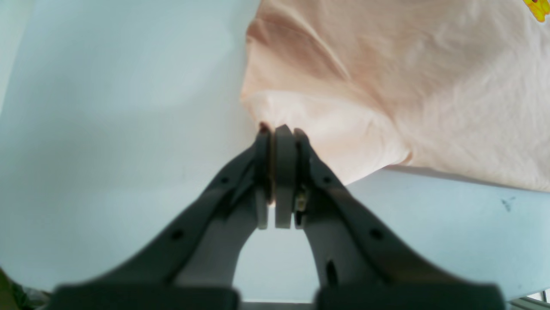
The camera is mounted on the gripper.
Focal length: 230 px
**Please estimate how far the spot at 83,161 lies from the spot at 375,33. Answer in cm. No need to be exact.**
31 centimeters

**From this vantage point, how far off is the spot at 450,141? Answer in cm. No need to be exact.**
22 centimeters

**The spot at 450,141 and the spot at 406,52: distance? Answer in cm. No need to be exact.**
10 centimeters

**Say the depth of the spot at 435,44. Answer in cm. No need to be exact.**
23 centimeters

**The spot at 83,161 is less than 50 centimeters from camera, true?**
Yes

